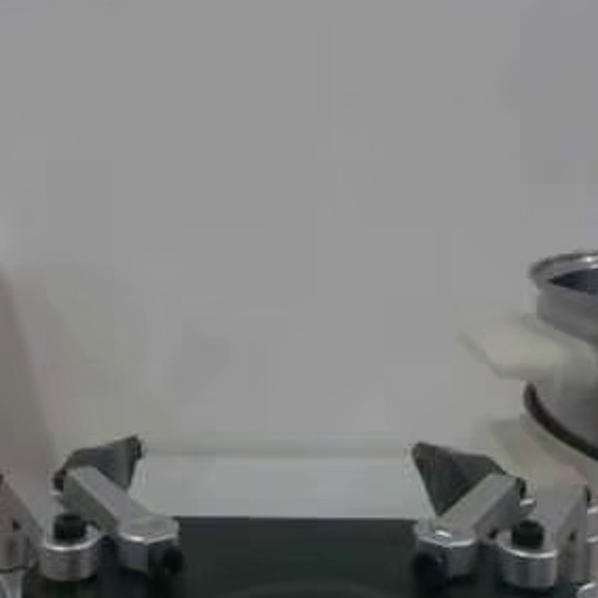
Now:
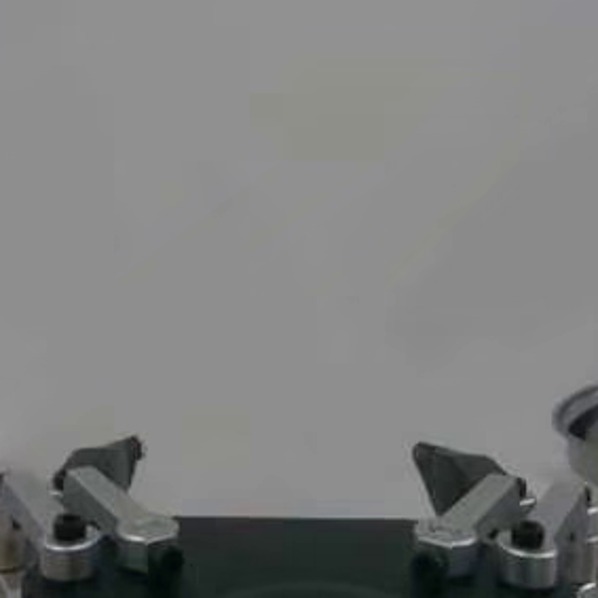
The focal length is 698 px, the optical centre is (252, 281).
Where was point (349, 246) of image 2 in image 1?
[365, 95]
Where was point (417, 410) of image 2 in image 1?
[407, 270]
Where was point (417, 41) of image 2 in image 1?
out of view
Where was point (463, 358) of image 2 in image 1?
[462, 224]
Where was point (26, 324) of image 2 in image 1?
[30, 136]
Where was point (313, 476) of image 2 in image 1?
[296, 321]
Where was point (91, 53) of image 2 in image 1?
out of view
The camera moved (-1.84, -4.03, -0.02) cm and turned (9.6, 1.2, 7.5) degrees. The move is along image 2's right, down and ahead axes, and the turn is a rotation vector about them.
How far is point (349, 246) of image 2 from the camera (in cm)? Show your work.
Match in image 1: (365, 95)
Lens distortion: small
Corrected for the turn = (365, 95) rotated by (-9.6, -1.2, -7.5) degrees = (330, 204)
Disparity in y = 204 - 246 = -42 px
Pixels from centre = 204 - 281 = -77 px
Depth = (focal length * move down - pixels from centre * move ahead) / disparity = (698 * (-4.03) - (-77) * (-0.02)) / (-42) = (-2812.94 - 1.54) / (-42) = -2814.48 / (-42) = 67.0 cm
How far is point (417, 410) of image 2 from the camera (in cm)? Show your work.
Match in image 1: (407, 270)
Lens distortion: small
Corrected for the turn = (407, 270) rotated by (-9.6, -1.2, -7.5) degrees = (398, 368)
Disparity in y = 368 - 410 = -42 px
Pixels from centre = 368 - 281 = 87 px
Depth = (focal length * move down - pixels from centre * move ahead) / disparity = (698 * (-4.03) - 87 * (-0.02)) / (-42) = (-2812.94 - (-1.74)) / (-42) = -2811.2 / (-42) = 66.9 cm
